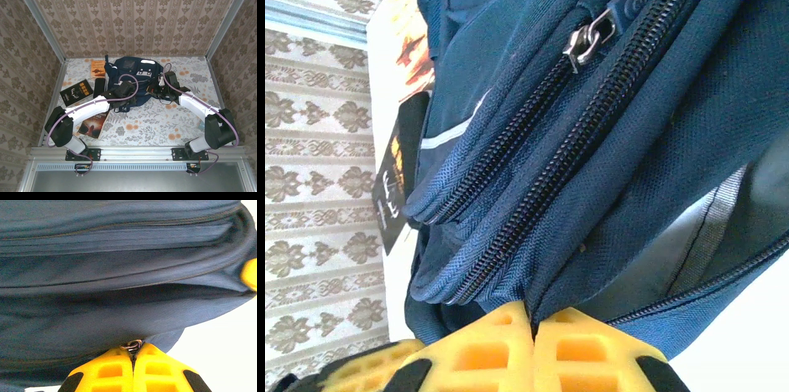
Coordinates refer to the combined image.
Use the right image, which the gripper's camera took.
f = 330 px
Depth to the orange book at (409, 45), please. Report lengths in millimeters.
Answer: 444 mm
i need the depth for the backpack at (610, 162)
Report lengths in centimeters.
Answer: 8.2 cm
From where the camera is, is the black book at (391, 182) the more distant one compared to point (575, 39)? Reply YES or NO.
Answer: YES
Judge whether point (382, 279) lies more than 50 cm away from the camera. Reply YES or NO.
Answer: YES
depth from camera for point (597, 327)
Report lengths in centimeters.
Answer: 7.4 cm
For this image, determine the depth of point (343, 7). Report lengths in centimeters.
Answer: 63.4 cm
